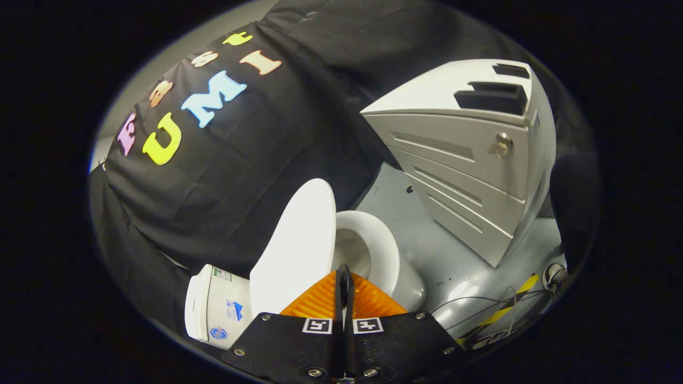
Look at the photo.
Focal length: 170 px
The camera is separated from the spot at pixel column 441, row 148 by 22.7cm.
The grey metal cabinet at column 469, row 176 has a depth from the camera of 21.1cm.
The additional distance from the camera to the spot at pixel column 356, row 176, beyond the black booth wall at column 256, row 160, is 35.4cm.
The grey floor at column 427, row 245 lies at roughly 58.0cm from the camera.
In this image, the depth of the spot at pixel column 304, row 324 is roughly 6.0cm.
